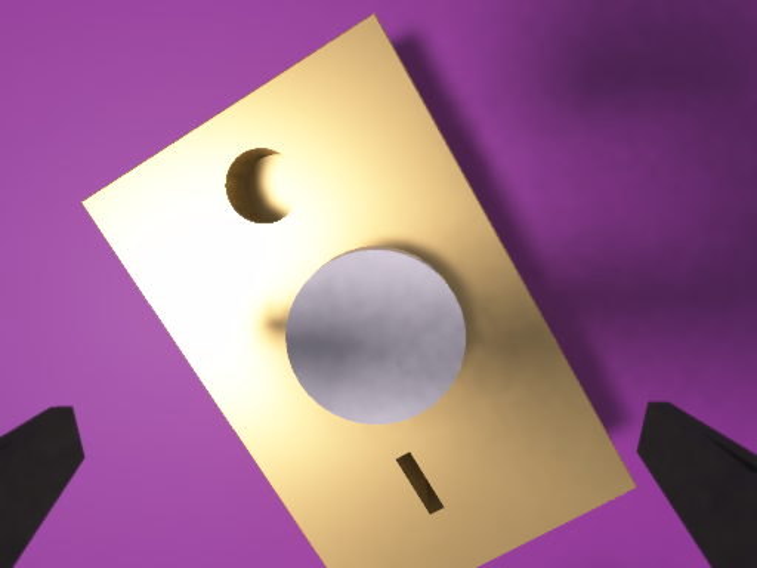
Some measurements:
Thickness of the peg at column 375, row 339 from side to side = 1.8 in
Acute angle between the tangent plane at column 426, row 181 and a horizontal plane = 0 deg
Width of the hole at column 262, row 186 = 0.8 in
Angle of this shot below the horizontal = 81 deg
